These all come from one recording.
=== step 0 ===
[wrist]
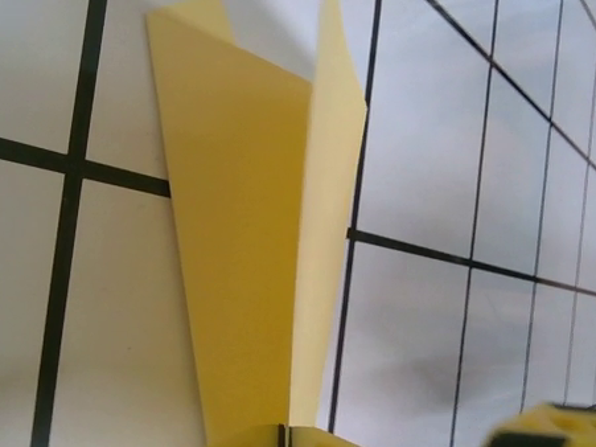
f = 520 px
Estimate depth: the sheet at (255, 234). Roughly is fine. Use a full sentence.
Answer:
The photo places the sheet at (255, 234) at a depth of 14 centimeters.
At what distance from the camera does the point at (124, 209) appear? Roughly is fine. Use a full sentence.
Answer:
Looking through the camera, the point at (124, 209) is about 12 centimeters away.
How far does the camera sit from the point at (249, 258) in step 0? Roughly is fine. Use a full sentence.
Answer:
The depth of the point at (249, 258) in step 0 is 14 centimeters.
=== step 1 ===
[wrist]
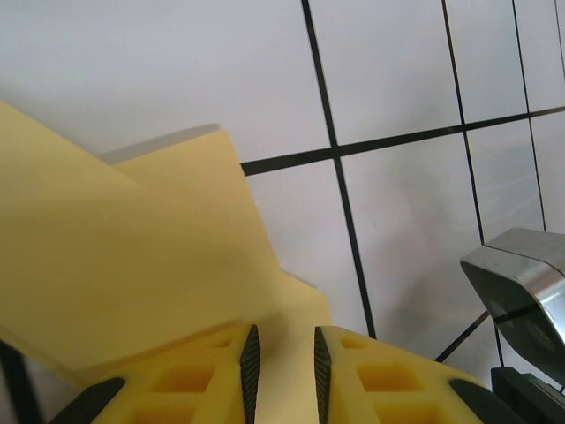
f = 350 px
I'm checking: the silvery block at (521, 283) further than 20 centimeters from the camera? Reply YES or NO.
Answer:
NO
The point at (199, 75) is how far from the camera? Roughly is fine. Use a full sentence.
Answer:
Looking through the camera, the point at (199, 75) is about 9 centimeters away.
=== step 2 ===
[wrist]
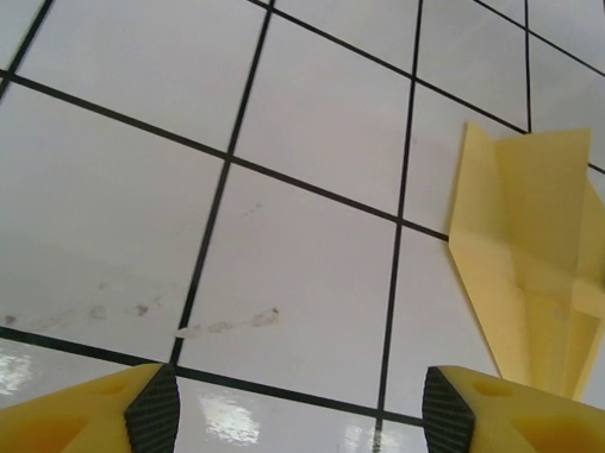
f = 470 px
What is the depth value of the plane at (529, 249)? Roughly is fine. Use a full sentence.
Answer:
The photo places the plane at (529, 249) at a depth of 29 centimeters.
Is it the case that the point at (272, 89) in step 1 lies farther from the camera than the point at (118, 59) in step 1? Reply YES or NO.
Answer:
YES
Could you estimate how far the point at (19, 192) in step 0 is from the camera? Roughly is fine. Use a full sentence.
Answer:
In camera coordinates, the point at (19, 192) in step 0 has a depth of 10 centimeters.
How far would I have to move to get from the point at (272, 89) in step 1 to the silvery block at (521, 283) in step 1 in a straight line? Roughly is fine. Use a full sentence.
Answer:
The silvery block at (521, 283) in step 1 lies at a distance from the point at (272, 89) in step 1 of about 9 centimeters.
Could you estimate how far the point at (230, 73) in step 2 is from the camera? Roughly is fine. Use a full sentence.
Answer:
The camera depth at the point at (230, 73) in step 2 is 24 centimeters.
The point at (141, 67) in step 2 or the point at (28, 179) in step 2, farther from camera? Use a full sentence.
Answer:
In terms of distance to the camera, between the point at (141, 67) in step 2 and the point at (28, 179) in step 2 the larger belongs to the point at (141, 67) in step 2.
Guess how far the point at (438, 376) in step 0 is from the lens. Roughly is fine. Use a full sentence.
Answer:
From the lens, the point at (438, 376) in step 0 is about 23 centimeters away.
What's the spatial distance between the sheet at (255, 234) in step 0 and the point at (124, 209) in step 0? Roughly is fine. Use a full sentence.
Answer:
The point at (124, 209) in step 0 lies at a distance from the sheet at (255, 234) in step 0 of about 4 centimeters.
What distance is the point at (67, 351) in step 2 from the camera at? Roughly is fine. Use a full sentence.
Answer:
The photo places the point at (67, 351) in step 2 at a depth of 18 centimeters.
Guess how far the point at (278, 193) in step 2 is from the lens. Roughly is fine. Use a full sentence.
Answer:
The point at (278, 193) in step 2 has a depth from the camera of 23 centimeters.
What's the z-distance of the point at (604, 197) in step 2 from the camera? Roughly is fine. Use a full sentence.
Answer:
Along the camera's viewing axis, the point at (604, 197) in step 2 is 35 centimeters out.
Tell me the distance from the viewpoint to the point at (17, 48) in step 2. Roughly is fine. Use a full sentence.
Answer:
The depth of the point at (17, 48) in step 2 is 20 centimeters.
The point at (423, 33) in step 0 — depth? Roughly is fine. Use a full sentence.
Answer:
In camera coordinates, the point at (423, 33) in step 0 has a depth of 21 centimeters.
